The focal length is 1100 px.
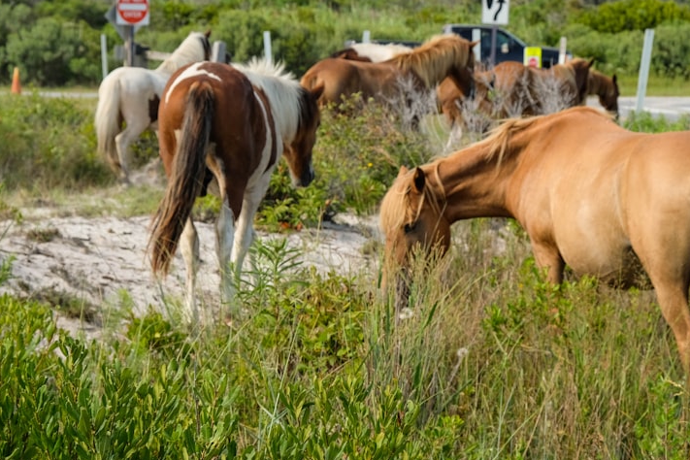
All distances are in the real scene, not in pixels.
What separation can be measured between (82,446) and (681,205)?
3059 millimetres

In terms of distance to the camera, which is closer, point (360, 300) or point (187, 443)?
point (187, 443)

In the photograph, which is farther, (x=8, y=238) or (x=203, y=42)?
(x=203, y=42)

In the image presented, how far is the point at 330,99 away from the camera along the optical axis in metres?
12.2

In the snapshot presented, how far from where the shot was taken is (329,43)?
32.6 meters

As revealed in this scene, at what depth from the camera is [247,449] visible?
7.29 ft

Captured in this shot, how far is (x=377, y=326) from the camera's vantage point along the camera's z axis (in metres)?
4.07

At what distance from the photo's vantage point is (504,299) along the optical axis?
5364mm

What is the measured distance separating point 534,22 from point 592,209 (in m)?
41.2

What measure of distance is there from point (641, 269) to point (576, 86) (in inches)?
378

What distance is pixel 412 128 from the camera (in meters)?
11.6

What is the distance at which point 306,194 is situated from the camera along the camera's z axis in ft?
28.1

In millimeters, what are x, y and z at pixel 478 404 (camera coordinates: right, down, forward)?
(527, 686, 4326)

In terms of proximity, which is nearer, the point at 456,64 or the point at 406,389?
the point at 406,389

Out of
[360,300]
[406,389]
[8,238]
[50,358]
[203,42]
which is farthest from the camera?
[203,42]

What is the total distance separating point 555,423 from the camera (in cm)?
400

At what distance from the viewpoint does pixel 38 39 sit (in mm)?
31220

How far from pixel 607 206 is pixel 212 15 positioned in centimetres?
3614

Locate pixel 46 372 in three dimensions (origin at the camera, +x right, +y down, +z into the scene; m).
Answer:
(-0.88, 0.42, 3.19)

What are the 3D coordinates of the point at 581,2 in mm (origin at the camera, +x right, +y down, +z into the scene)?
(11500, -11053, 53977)

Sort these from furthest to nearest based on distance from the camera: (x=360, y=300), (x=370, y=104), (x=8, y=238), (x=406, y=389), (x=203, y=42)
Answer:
(x=370, y=104), (x=203, y=42), (x=8, y=238), (x=360, y=300), (x=406, y=389)

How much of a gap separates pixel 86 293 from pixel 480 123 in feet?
18.5

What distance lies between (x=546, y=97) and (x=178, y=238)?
7128 mm
